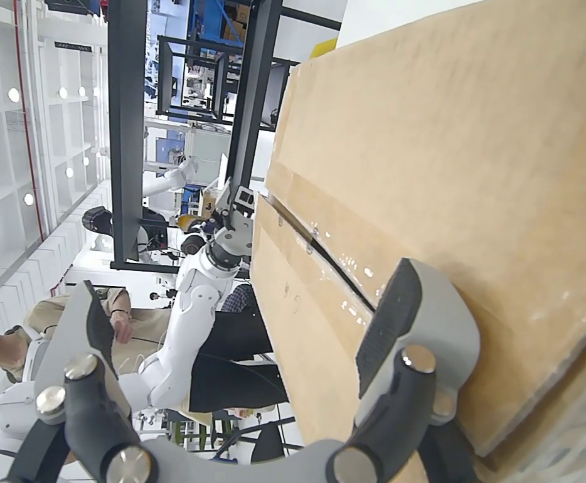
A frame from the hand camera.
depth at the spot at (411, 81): 133 mm
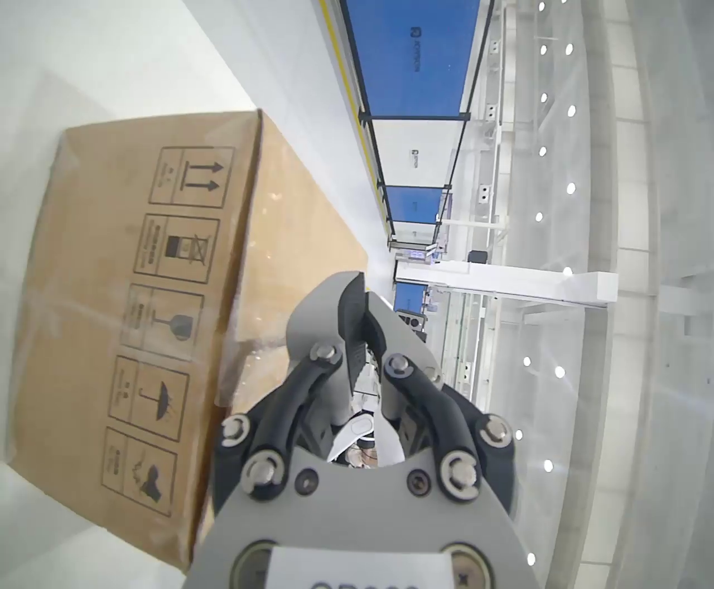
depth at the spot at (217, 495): 62 mm
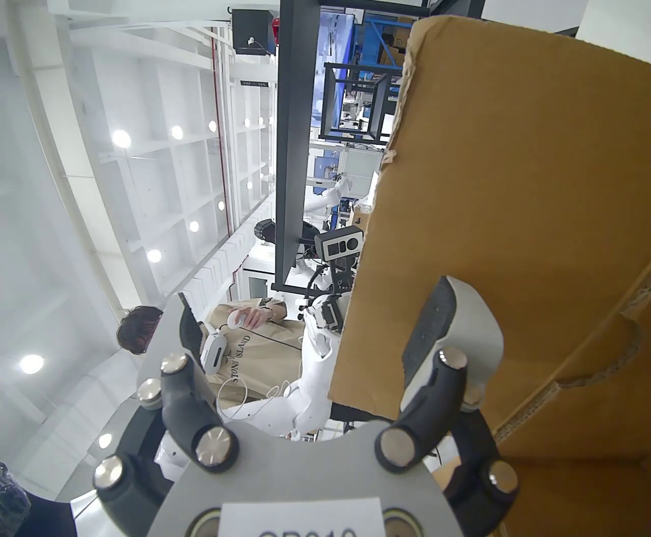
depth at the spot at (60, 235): 3258 mm
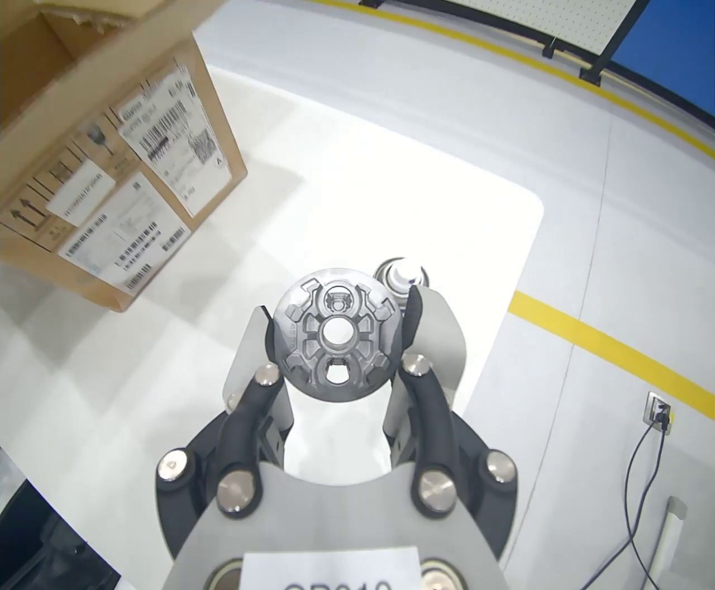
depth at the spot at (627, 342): 895 mm
